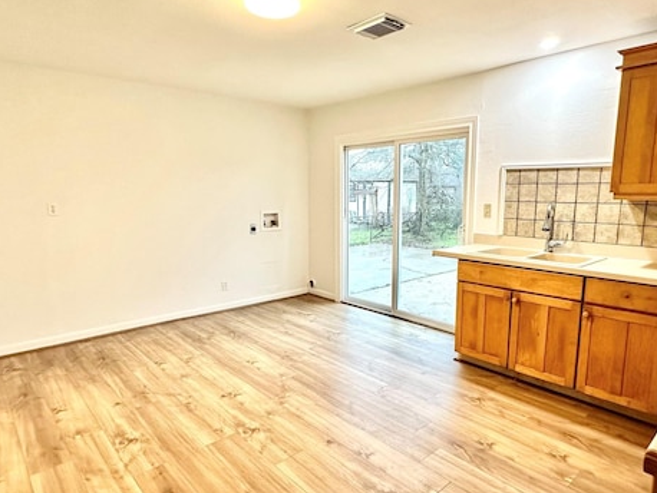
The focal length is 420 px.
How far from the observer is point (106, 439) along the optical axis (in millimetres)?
2415

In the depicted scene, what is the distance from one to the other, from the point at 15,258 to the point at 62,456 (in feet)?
6.81

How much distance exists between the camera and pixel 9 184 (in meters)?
3.54

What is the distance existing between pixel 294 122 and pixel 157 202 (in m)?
2.00

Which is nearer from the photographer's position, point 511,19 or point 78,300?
point 511,19

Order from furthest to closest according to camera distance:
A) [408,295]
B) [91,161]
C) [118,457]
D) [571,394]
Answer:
[408,295] > [91,161] > [571,394] > [118,457]

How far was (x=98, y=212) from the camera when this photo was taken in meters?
3.99

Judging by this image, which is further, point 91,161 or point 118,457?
point 91,161

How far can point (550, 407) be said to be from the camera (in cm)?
269

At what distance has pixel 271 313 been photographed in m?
4.82

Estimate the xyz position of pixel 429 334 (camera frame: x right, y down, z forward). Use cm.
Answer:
(99, 86, 406)

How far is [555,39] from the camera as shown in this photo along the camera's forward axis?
9.41 feet

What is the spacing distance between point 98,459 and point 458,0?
124 inches

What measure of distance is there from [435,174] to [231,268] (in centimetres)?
253

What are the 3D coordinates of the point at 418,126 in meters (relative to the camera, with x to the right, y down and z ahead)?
(0.89, -1.17, 4.17)

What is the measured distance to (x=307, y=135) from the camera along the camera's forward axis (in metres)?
5.52

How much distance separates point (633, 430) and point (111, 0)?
385 centimetres

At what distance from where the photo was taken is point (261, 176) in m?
5.10

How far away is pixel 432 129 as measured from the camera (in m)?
4.08

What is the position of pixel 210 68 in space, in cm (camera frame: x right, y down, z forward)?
(-99, -150, 364)

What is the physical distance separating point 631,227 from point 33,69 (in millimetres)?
4747

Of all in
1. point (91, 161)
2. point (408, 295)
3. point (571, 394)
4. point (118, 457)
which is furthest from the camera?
point (408, 295)
